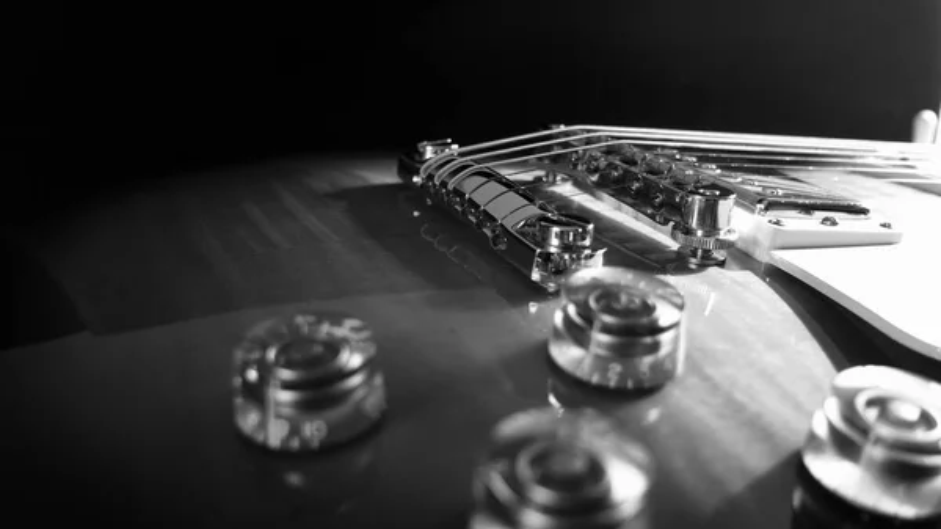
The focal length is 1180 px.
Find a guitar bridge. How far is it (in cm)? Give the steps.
Location: (504, 214)
Opposite edges: (403, 154), (598, 266)
Size in the image = sqrt((598 - 403)^2 + (266 - 154)^2) = 225 px
Real size: about 5.5 cm
Depth = focal length * real size / size in the image = 1180 * 5.5 / 225 = 28.8 cm
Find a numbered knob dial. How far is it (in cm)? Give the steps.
Location: (308, 382)
Opposite edges: (234, 401), (374, 364)
Size in the image = sqrt((374 - 234)^2 + (401 - 364)^2) = 145 px
Real size: about 2.6 cm
Depth = focal length * real size / size in the image = 1180 * 2.6 / 145 = 21.2 cm
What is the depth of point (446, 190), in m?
0.318
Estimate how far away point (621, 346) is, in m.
0.226
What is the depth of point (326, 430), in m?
0.208
